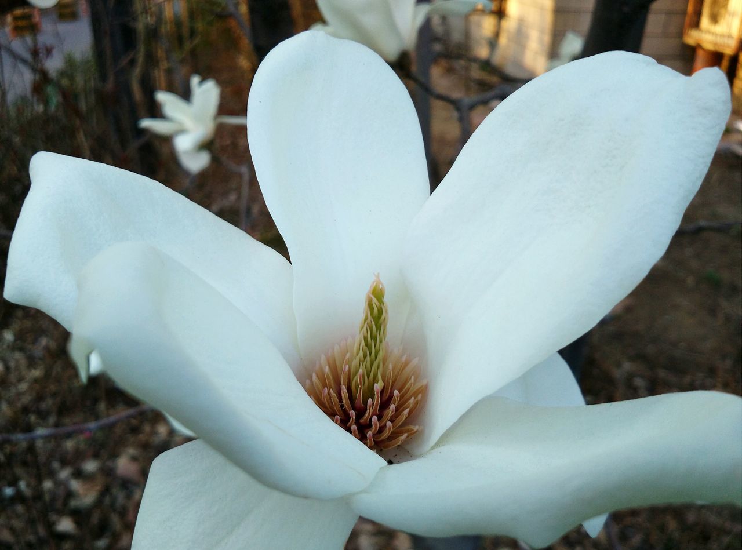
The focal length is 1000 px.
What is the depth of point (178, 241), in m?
0.16
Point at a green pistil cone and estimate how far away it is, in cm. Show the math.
Location: (371, 342)
Edge pixels: (363, 401), (377, 275)
Size in pixels = √((377 − 363)² + (401 − 275)²) = 127 px
Actual size ≈ 2.3 cm
Distance = focal length × actual size / size in pixels = 1000 × 2.3 / 127 = 18.1 cm
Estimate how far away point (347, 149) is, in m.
0.18
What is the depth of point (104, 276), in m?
0.13
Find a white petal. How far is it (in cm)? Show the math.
Location: (554, 218)
Edge pixels: (415, 444), (673, 73)
Size in pixels = √((673 − 415)² + (444 − 73)²) = 452 px
Actual size ≈ 7.1 cm
Distance = focal length × actual size / size in pixels = 1000 × 7.1 / 452 = 15.7 cm
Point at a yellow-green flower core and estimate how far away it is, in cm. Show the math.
Location: (370, 381)
Edge pixels: (376, 275), (376, 449)
Size in pixels = 449 − 275 = 174 px
Actual size ≈ 3.2 cm
Distance = focal length × actual size / size in pixels = 1000 × 3.2 / 174 = 18.4 cm
